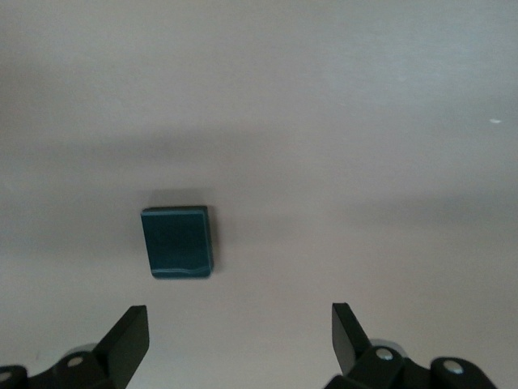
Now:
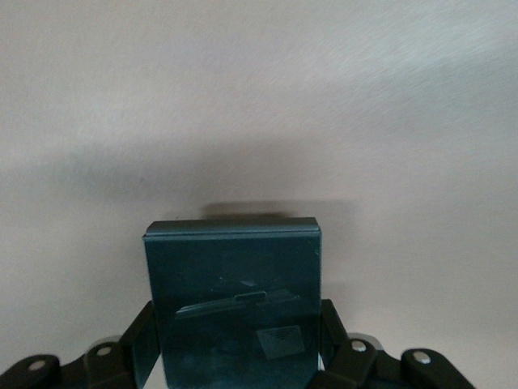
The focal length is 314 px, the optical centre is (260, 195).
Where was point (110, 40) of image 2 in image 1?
[146, 88]
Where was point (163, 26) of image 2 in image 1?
[171, 85]
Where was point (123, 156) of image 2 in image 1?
[146, 142]
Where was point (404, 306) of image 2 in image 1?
[275, 233]
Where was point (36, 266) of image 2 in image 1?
[94, 191]
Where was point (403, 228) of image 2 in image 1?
[276, 193]
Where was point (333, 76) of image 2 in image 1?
[247, 118]
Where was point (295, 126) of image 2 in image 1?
[228, 139]
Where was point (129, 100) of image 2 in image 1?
[152, 116]
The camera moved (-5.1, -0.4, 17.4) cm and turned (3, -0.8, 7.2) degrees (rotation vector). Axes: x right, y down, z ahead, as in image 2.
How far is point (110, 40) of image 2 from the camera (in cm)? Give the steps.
In image 1: (146, 88)
Lens distortion: small
With the camera's turn undone = (146, 88) rotated by (-3, 0.8, -7.2) degrees = (141, 121)
Shift in y = 121 − 40 = 81 px
Pixels from centre = 121 − 195 = -74 px
Depth = (focal length × move down − pixels from centre × move ahead) ÷ shift = (314 × (-0.4) − (-74) × 17.4) ÷ 81 = (-125.6 − (-1287.6)) ÷ 81 = 1162 ÷ 81 = 14.3 cm
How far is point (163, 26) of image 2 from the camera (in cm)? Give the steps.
In image 1: (171, 85)
Lens distortion: small
With the camera's turn undone = (171, 85) rotated by (-3, 0.8, -7.2) degrees = (165, 115)
Shift in y = 115 − 26 = 89 px
Pixels from centre = 115 − 195 = -80 px
Depth = (focal length × move down − pixels from centre × move ahead) ÷ shift = (314 × (-0.4) − (-80) × 17.4) ÷ 89 = (-125.6 − (-1392)) ÷ 89 = 1266.4 ÷ 89 = 14.2 cm
